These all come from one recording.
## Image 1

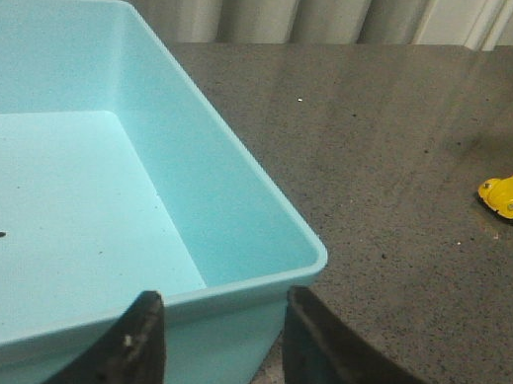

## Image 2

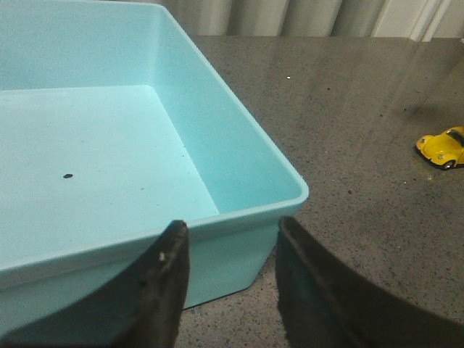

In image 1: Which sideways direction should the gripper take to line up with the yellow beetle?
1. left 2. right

2

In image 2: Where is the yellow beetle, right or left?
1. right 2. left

1

